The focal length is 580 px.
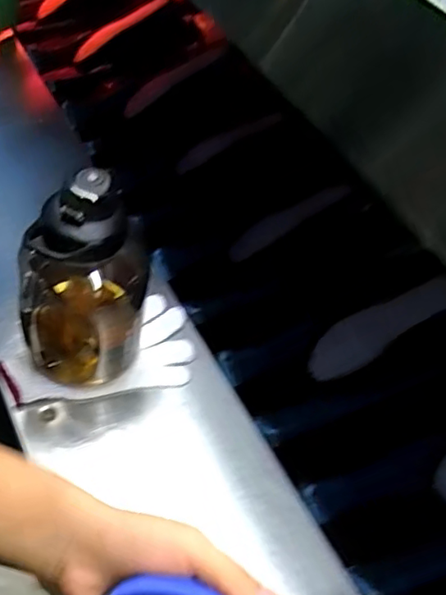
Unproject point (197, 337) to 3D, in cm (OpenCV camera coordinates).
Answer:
(-3.6, 5.2, 69.3)

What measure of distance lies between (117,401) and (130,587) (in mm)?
373

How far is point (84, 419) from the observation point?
0.602 meters

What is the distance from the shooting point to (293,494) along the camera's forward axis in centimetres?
59.0

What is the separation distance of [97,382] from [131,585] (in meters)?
0.374

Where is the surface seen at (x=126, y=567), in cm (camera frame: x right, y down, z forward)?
(-4.7, 13.2, 26.2)

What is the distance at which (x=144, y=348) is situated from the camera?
26.42 inches

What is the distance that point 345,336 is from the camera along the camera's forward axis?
0.773 meters

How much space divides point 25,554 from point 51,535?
23 millimetres

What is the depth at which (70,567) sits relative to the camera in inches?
10.67

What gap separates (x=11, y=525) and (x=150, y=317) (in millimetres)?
431

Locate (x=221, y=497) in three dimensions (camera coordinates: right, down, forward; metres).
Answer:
(-0.005, 0.203, 0.571)

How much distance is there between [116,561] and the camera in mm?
264

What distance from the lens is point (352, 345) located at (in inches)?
30.09

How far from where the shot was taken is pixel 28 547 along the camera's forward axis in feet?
0.913

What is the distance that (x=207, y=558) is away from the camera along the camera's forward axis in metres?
0.265
